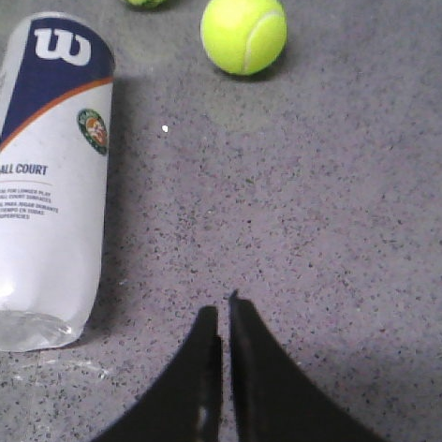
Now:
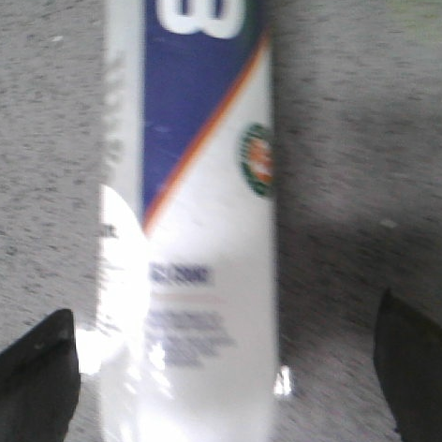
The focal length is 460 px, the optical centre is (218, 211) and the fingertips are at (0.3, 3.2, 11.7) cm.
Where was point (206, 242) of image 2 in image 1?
[44, 152]
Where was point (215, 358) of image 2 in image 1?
[39, 214]
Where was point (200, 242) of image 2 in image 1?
[40, 152]
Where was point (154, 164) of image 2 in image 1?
[14, 115]
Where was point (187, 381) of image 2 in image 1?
[14, 225]
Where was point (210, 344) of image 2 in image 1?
[36, 206]
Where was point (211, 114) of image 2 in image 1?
[60, 96]
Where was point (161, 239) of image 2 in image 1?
[10, 150]
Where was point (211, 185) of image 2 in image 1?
[54, 126]
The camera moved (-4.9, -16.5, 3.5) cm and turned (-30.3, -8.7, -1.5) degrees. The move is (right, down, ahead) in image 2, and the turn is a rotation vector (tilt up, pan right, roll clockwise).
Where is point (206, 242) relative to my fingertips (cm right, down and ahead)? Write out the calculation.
Same point in image 1: (44, 152)
Lens distortion: small
With the camera's turn undone = (44, 152) rotated by (30.3, 8.7, 1.5) degrees = (95, -137)
Shift in y = -137 - 242 = -379 px
Pixels from centre = -137 - 211 = -348 px
Depth = (focal length * move down - pixels from centre * move ahead) / shift = (460 * (-16.5) - (-348) * 3.5) / (-379) = (-7590 - (-1218)) / (-379) = -6372 / (-379) = 16.8 cm
Right of the camera = (x - centre x) * depth / focal length = (206 - 218) * 16.8 / 460 = -0.4 cm
Down from the camera = (y - centre y) * depth / focal length = (242 - 211) * 16.8 / 460 = 1.1 cm
From the fingertips = (right, down, depth) - fingertips = (-0.4, 1.1, 16.8) - (0.3, 3.2, 11.7) = (-0.7, -2.1, 5.1) cm
Is that point where the fingertips would close? no
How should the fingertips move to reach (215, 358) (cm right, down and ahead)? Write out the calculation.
Same point in image 1: (39, 214)
Lens distortion: small
With the camera's turn undone = (39, 214) rotated by (30.3, 8.7, 1.5) degrees = (100, -52)
Shift in y = -52 - 358 = -410 px
Pixels from centre = -52 - 211 = -263 px
Depth = (focal length * move down - pixels from centre * move ahead) / shift = (460 * (-16.5) - (-263) * 3.5) / (-410) = (-7590 - (-920.5)) / (-410) = -6669.5 / (-410) = 16.3 cm
Right of the camera = (x - centre x) * depth / focal length = (215 - 218) * 16.3 / 460 = -0.1 cm
Down from the camera = (y - centre y) * depth / focal length = (358 - 211) * 16.3 / 460 = 5.2 cm
From the fingertips = (right, down, depth) - fingertips = (-0.1, 5.2, 16.3) - (0.3, 3.2, 11.7) = (-0.4, 2.0, 4.6) cm
Is that point where the fingertips would close? no
